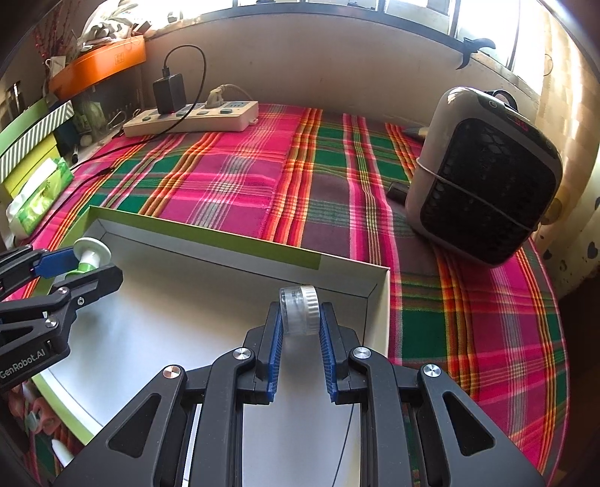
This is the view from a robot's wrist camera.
Depth estimate for the spot at pixel column 327, row 217, please. Measure in meters. Number only.
0.189
What's the camera depth reading for the spot at pixel column 404, row 215? Measure in meters. Number only.
0.196
From where this photo was taken, how far away is the spot at pixel column 353, row 96? Measure in meters. Number only.
0.349
Depth to the spot at pixel column 314, row 86, please. Measure in meters. Number only.
0.351
